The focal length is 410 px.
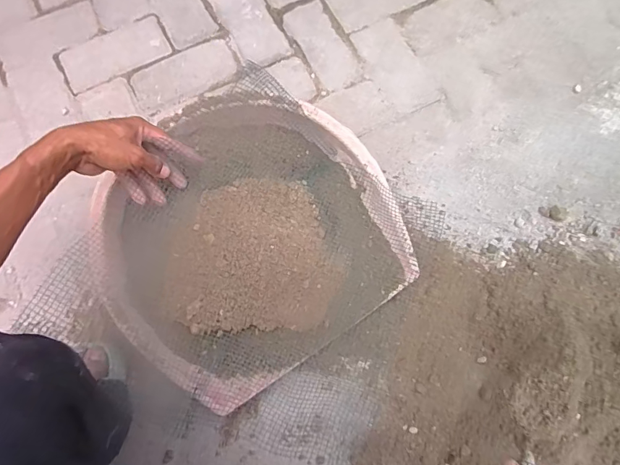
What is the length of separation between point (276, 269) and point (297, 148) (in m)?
0.210

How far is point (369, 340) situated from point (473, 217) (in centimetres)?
28.5

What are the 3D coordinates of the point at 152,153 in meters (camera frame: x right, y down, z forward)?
(-0.204, -0.102, 0.539)

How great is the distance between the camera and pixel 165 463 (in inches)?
23.23

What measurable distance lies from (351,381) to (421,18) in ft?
2.363

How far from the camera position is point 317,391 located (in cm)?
62.3

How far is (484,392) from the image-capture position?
62.8 centimetres

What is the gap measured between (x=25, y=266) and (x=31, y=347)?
570mm

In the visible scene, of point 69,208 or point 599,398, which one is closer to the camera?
point 599,398

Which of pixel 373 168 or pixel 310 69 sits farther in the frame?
pixel 310 69

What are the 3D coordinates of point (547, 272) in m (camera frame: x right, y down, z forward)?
(0.380, 0.064, 0.649)

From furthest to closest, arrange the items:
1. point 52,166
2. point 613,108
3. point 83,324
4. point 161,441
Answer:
point 613,108 → point 83,324 → point 161,441 → point 52,166

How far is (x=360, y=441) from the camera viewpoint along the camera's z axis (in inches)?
23.65

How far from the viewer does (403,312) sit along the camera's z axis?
2.144ft

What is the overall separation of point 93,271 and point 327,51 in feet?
1.973

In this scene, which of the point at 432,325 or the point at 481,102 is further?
the point at 481,102

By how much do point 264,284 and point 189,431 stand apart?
0.249 m

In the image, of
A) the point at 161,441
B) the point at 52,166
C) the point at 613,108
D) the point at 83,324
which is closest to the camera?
the point at 52,166

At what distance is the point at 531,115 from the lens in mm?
790

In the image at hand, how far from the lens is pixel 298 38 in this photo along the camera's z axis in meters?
0.829

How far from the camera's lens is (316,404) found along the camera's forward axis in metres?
0.618

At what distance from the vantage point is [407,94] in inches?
31.55

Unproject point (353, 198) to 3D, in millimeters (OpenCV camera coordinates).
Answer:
(72, -57, 683)
